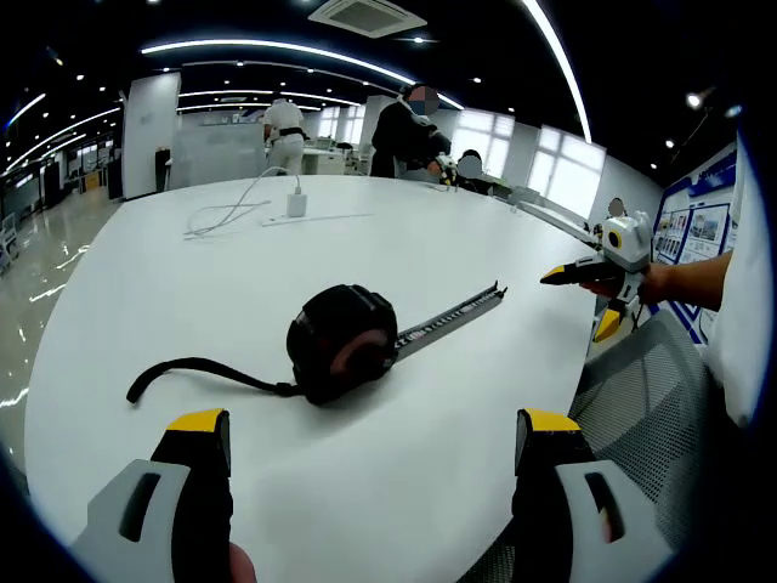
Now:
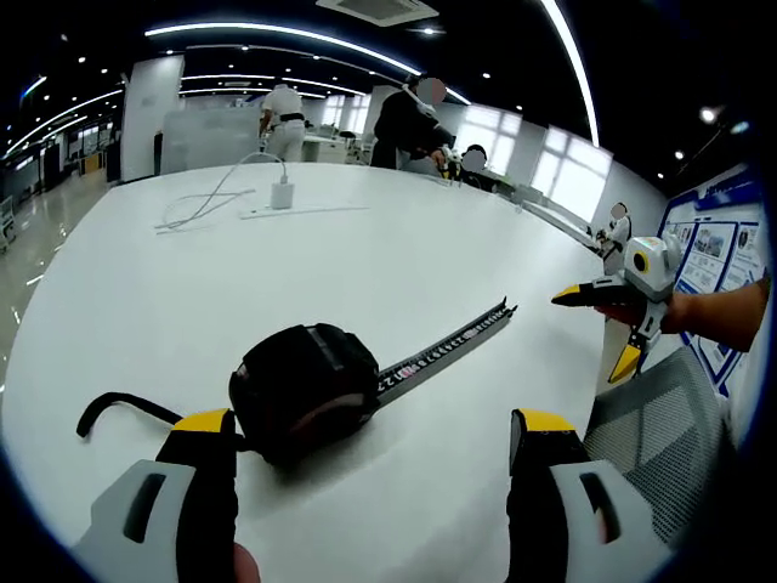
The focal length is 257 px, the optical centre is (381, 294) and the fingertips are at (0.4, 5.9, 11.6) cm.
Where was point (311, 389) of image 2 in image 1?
[354, 322]
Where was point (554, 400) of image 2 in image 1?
[547, 370]
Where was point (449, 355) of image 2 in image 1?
[450, 324]
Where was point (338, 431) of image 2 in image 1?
[366, 373]
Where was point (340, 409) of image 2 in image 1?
[370, 347]
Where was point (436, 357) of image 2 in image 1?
[439, 325]
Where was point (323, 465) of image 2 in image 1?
[353, 406]
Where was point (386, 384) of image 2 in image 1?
[401, 343]
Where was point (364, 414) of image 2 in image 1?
[387, 359]
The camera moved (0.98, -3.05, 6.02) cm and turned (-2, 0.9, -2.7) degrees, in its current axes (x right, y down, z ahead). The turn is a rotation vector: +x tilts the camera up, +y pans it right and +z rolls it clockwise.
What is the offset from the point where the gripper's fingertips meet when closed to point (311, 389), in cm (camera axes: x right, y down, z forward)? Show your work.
Match in image 1: (354, 322)
Lens distortion: too large to triangulate
Depth ≈ 10.2 cm
Right of the camera ≈ -3.0 cm
Down from the camera ≈ 4.1 cm
Offset = (right, down, depth) - fingertips = (-3.0, 4.1, 10.2) - (0.4, 5.9, 11.6) = (-3.4, -1.8, -1.4) cm
Is that point where the fingertips would close? maybe
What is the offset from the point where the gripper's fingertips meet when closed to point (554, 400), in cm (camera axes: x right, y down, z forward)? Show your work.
Match in image 1: (547, 370)
Lens distortion: too large to triangulate
Depth ≈ 22.5 cm
Right of the camera ≈ 19.6 cm
Down from the camera ≈ 12.0 cm
Offset = (right, down, depth) - fingertips = (19.6, 12.0, 22.5) - (0.4, 5.9, 11.6) = (19.2, 6.1, 10.9) cm
Is that point where the fingertips would close? no
